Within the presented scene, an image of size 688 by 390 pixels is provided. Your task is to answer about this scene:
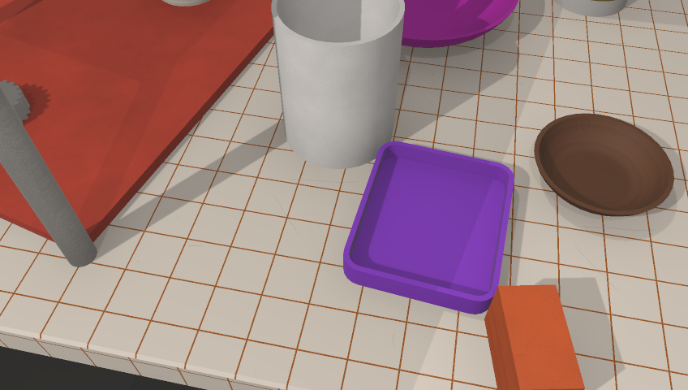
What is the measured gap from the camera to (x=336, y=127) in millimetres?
360

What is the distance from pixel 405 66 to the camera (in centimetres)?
45.6

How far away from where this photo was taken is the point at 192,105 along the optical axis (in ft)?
1.36

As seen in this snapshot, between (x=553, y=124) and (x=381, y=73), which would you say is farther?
(x=553, y=124)

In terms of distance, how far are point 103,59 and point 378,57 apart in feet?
0.77

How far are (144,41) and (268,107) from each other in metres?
0.12

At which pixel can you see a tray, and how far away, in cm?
(432, 227), 35.8 cm

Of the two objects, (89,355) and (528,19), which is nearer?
(89,355)

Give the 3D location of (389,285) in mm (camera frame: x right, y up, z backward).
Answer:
(25, -50, -327)

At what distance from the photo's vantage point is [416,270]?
0.34 metres

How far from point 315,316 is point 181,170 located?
5.51 inches

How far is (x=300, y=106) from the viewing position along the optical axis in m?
0.36

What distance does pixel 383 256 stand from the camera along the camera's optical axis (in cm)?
34.5

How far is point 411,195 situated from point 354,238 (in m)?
0.06

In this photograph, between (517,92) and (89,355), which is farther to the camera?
(517,92)

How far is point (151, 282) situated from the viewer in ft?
1.11

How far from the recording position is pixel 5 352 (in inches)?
41.67

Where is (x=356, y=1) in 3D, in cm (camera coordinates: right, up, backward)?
(0.8, 12.2, -37.2)
